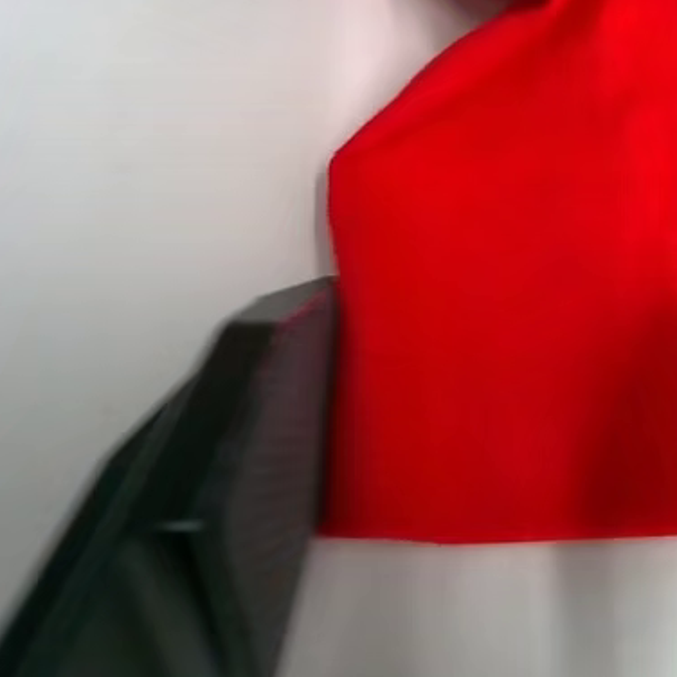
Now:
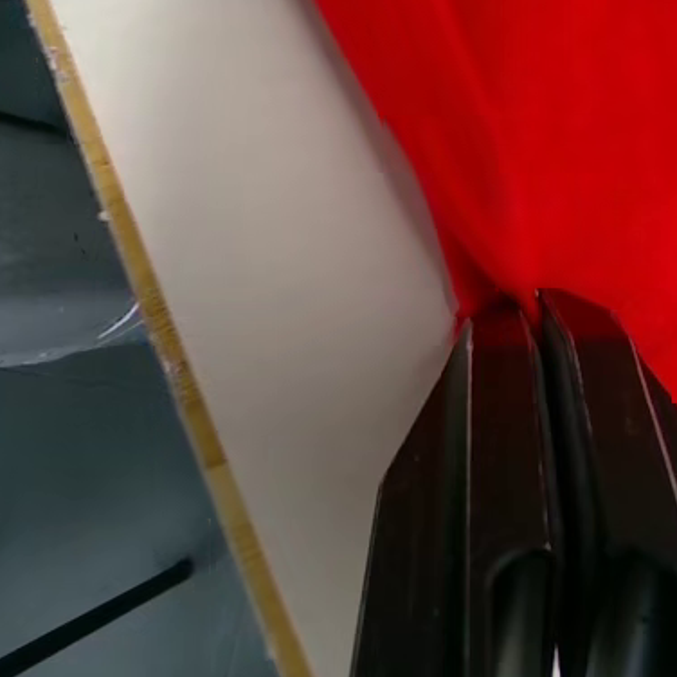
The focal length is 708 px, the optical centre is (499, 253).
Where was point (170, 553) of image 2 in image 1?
out of view
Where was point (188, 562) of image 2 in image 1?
out of view
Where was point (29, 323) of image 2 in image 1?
out of view
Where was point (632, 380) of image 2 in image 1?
on the gripper
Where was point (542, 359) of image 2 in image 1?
on the gripper
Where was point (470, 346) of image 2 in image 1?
on the gripper
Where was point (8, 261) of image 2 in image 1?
out of view
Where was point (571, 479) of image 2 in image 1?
on the gripper
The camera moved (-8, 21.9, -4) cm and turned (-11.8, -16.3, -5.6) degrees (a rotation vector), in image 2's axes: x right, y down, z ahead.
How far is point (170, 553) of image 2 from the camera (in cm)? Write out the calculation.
Match in image 1: out of view, so can't triangulate
Depth by eye ≈ 75.8 cm
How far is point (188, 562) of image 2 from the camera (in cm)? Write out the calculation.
Match in image 1: out of view, so can't triangulate
Depth by eye ≈ 75.5 cm
